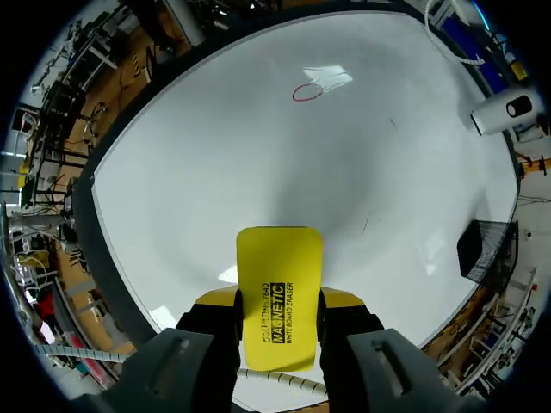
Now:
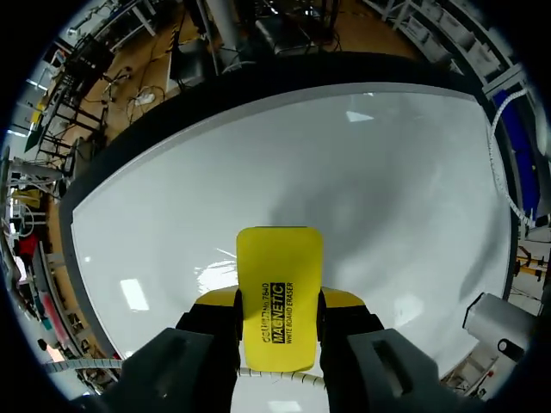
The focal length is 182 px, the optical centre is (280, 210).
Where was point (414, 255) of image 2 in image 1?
[403, 82]
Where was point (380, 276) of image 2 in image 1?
[389, 91]
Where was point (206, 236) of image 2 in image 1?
[259, 85]
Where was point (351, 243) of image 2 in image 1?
[357, 72]
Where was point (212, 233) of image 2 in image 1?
[263, 83]
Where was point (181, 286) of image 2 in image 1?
[241, 131]
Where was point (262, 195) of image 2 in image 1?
[291, 59]
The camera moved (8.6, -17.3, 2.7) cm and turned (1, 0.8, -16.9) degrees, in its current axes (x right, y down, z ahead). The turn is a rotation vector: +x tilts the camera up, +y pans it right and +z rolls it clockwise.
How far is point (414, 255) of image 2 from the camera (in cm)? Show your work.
Same point in image 1: (403, 82)
Lens distortion: too large to triangulate
Depth by eye ≈ 14.9 cm
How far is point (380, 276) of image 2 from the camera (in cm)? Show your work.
Same point in image 1: (389, 91)
Lens distortion: too large to triangulate
Depth by eye ≈ 15.0 cm
